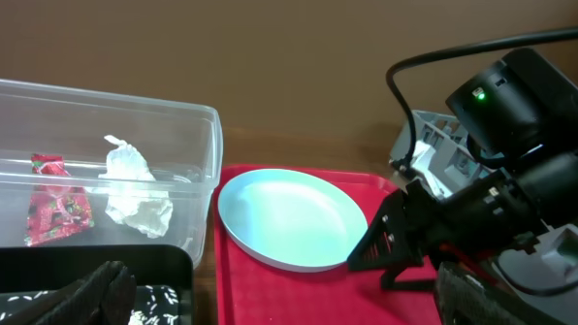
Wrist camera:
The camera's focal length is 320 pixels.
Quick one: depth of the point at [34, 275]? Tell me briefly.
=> About 24.8cm from the camera.
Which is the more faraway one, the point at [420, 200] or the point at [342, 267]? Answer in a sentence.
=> It would be the point at [342, 267].
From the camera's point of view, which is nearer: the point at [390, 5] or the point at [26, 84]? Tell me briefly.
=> Going with the point at [26, 84].
